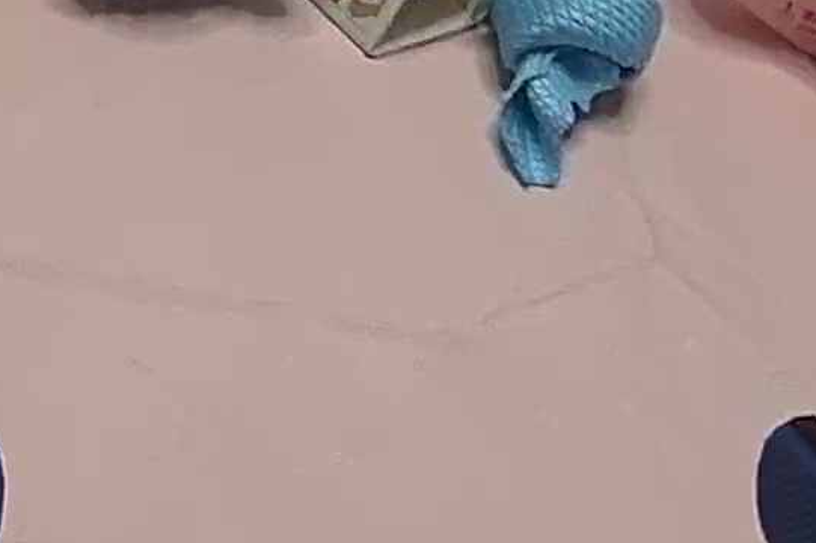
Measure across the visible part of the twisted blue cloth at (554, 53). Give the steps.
Physical span ≈ 4.5 cm
Opposite edges: (498, 56), (655, 48)
Apparent span = √((655 - 498)² + (56 - 48)²) = 157 px
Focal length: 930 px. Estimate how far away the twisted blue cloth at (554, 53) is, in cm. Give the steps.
Distance = focal length · physical span / apparent span = 930 · 4.5 / 157 = 26.7 cm
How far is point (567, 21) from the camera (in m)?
0.253
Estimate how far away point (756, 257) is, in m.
0.236
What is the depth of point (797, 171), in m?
0.267
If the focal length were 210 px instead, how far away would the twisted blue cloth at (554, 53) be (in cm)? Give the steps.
Distance = focal length · physical span / apparent span = 210 · 4.5 / 157 = 6.0 cm
